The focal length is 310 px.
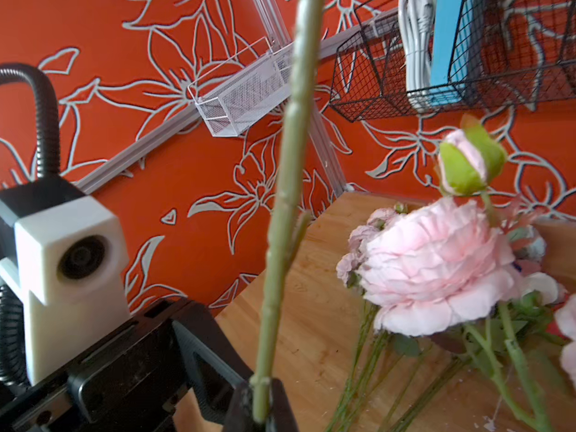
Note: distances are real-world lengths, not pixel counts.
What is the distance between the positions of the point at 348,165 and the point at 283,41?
371 millimetres

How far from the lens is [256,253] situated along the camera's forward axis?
902mm

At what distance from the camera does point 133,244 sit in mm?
703

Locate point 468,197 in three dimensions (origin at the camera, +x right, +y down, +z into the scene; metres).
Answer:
(0.091, -0.009, 0.167)

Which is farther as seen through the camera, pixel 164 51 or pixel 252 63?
pixel 252 63

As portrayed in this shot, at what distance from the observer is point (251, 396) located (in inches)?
3.34

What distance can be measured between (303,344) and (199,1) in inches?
29.34

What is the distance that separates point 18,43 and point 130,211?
35.7 centimetres

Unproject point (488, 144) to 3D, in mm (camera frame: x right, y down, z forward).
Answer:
(94, -32, 158)

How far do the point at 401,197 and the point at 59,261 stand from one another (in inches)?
33.44

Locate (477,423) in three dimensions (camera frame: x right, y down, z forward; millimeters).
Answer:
(232, 241, 406)

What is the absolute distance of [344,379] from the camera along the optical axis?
1.707ft

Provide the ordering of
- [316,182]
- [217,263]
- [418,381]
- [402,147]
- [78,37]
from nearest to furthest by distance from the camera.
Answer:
[418,381]
[78,37]
[402,147]
[217,263]
[316,182]

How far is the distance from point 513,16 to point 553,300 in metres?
0.376

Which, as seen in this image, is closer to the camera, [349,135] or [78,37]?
[78,37]

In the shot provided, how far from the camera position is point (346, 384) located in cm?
50.9

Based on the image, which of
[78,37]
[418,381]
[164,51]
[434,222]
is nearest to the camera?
[434,222]

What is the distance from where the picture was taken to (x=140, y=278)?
725mm

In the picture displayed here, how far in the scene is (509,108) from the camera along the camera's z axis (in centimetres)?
56.4

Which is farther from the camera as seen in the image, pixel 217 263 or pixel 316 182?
pixel 316 182

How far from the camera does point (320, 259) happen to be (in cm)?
78.7

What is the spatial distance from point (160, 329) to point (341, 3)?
0.700m

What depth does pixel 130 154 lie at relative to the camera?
0.659 meters
